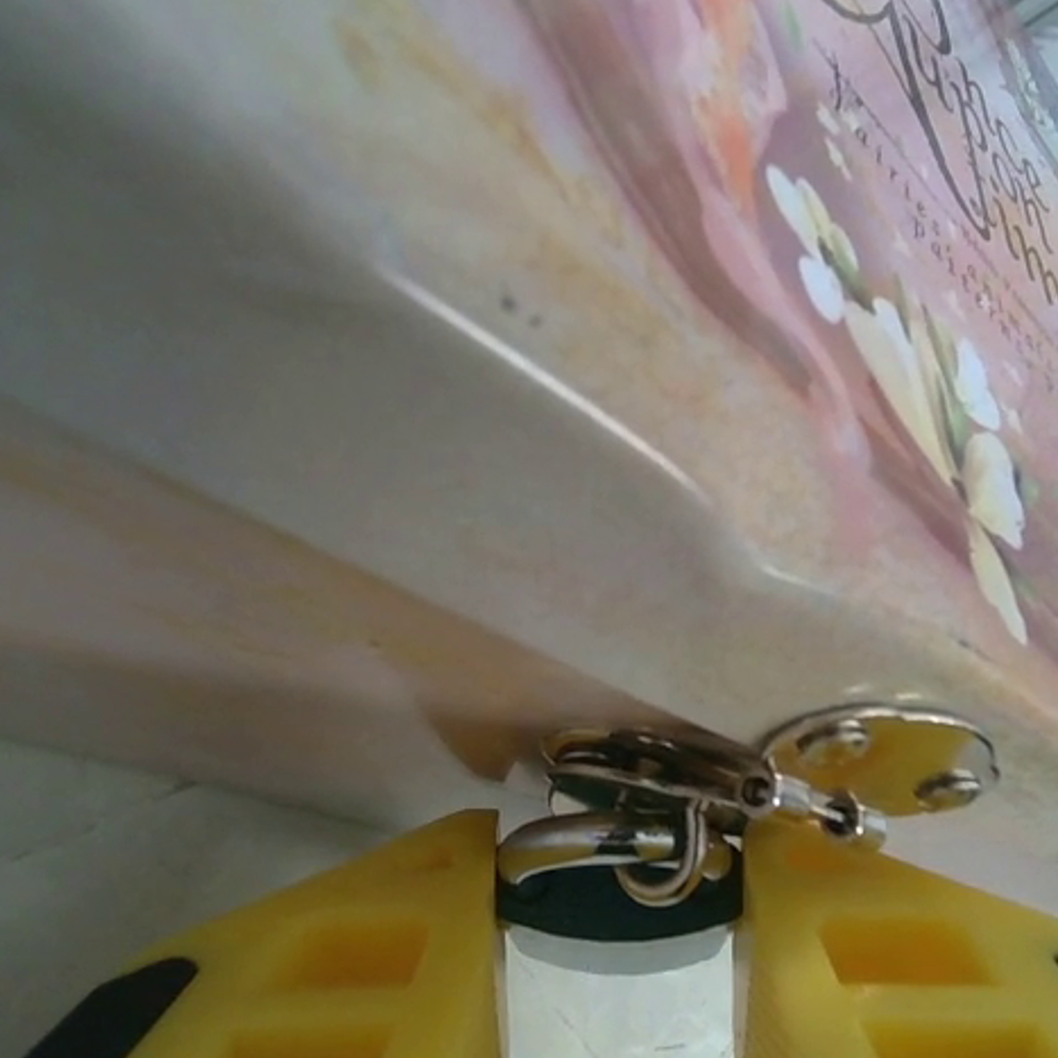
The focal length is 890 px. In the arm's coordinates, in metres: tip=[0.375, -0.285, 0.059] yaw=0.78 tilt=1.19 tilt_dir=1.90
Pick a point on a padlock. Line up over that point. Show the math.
Padlock: pixel (617, 916)
Where the gripper would land: (622, 865)
Gap right in the picture ≈ -0.006 m
Gap up in the picture ≈ -0.006 m
Picture right, in the arm's axes = (cos(yaw), sin(yaw)) = (cos(0.78), sin(0.78)) = (0.711, 0.703)
Picture up, in the arm's axes = (-sin(yaw), cos(yaw)) = (-0.703, 0.711)
Move = gap right × picture right + gap up × picture up = -0.006 × (0.711, 0.703) + (-0.006) × (-0.703, 0.711) = (0.000, -0.008) m
Goal = tip + move = (0.375, -0.285) + (0.000, -0.008) = (0.375, -0.293) m
Distance to move = √(0.000² + (-0.008)²) = 0.008 m
Lined up to begin with (within 0.02 m)? 0.008 < 0.02, so yes
